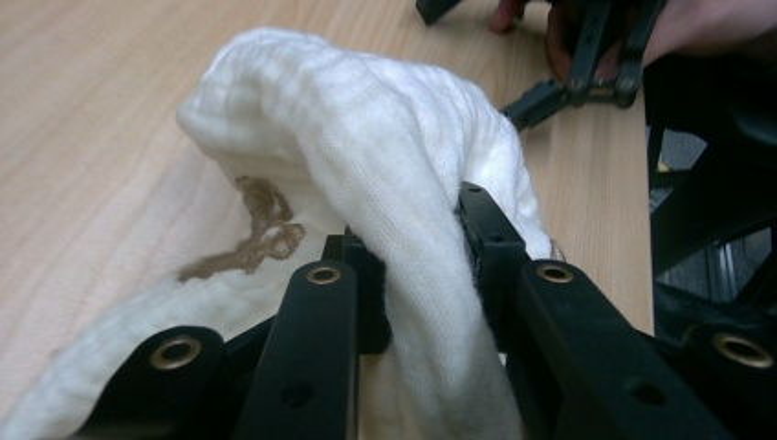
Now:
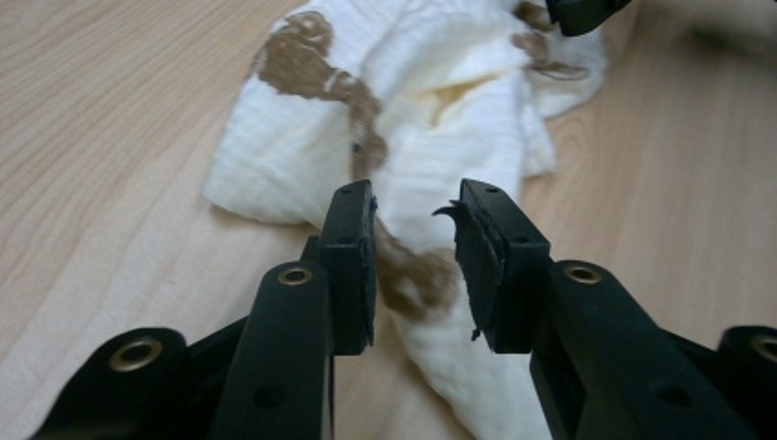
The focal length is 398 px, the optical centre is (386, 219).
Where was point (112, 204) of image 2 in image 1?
out of view
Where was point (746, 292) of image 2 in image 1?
hidden
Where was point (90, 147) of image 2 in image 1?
out of view
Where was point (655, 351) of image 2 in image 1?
on the gripper
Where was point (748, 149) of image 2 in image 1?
[608, 199]
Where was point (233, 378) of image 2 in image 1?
on the gripper
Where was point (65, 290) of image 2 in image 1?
out of view
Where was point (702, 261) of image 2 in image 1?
hidden
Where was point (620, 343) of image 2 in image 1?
on the gripper
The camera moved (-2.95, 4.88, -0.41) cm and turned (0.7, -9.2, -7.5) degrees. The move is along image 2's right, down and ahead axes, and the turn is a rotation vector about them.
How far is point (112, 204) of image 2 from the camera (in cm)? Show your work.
Same point in image 1: out of view, so can't triangulate
Depth by eye ≈ 14.2 cm
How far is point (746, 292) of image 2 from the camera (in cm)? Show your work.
Same point in image 1: hidden, so can't triangulate
Depth by eye ≈ 17.1 cm
